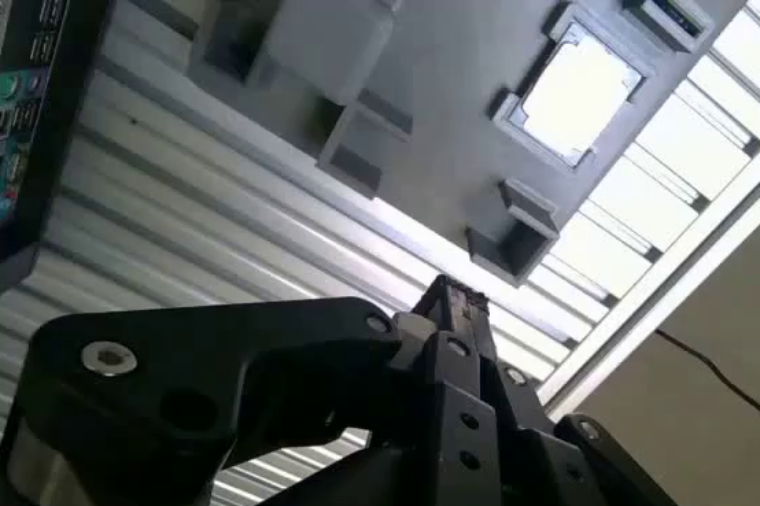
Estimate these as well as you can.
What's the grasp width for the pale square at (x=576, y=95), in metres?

I'd say 0.04 metres.

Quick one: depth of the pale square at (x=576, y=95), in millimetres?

The camera is 270 millimetres from the pale square at (x=576, y=95).

